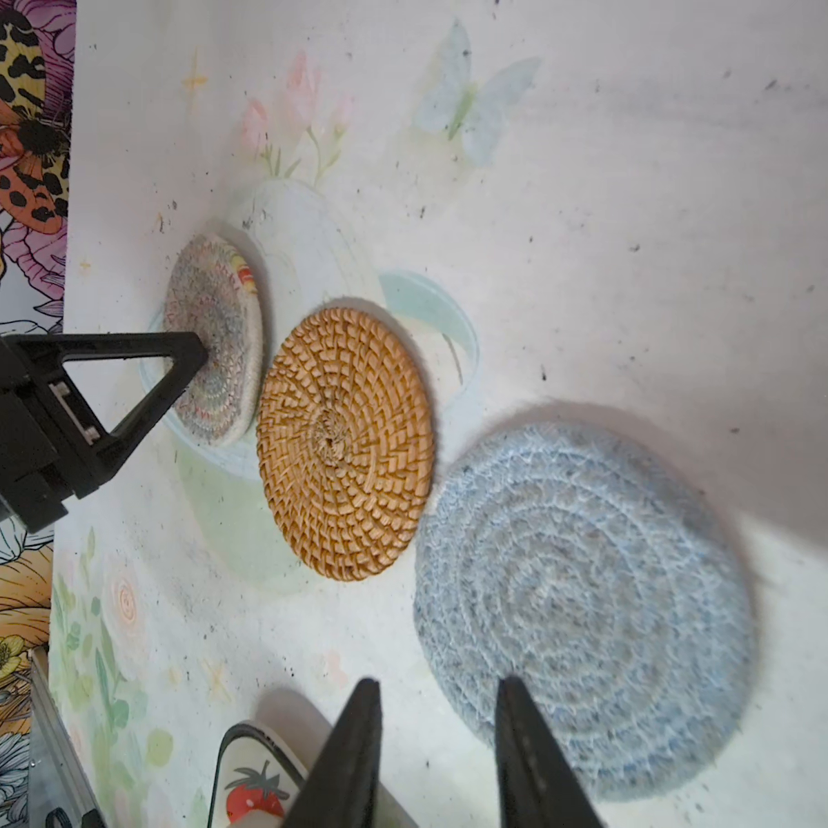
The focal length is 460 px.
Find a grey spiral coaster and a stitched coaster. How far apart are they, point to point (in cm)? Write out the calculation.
Grey spiral coaster: at (583, 609), depth ≈ 13.3 cm
Stitched coaster: at (221, 301), depth ≈ 23.9 cm
Offset in the image plane ≈ 19.0 cm
Depth offset = 23.9 - 13.3 = 10.6 cm
Straight-line distance = sqrt(offset in the image plane^2 + depth offset^2) = sqrt(19.0^2 + 10.6^2) = 21.8 cm
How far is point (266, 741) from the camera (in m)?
0.221
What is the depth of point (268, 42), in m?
0.215
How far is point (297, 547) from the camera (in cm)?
21.4
